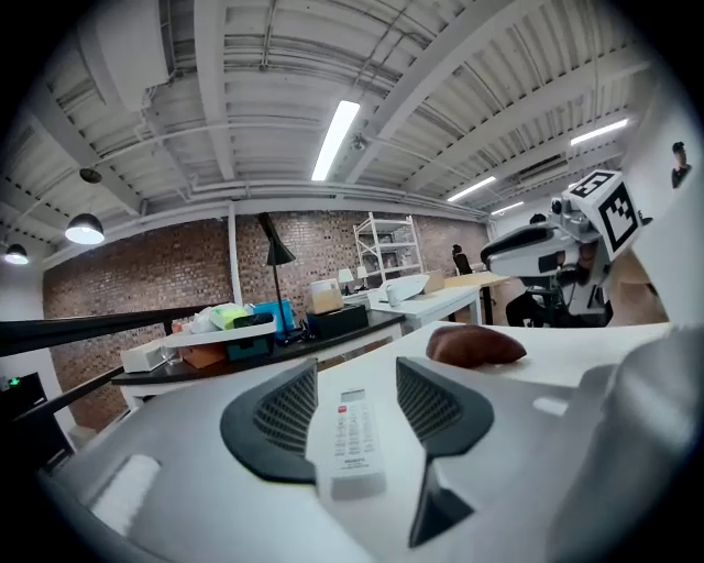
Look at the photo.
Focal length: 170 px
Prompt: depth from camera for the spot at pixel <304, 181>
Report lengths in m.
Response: around 2.3 metres

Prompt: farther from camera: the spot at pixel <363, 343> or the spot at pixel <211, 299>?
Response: the spot at pixel <211, 299>

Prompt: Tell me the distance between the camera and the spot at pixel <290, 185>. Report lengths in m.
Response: around 2.4 metres

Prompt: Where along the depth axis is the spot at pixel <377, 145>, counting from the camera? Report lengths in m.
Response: around 1.9 metres

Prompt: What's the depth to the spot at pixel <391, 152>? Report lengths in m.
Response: around 2.4 metres

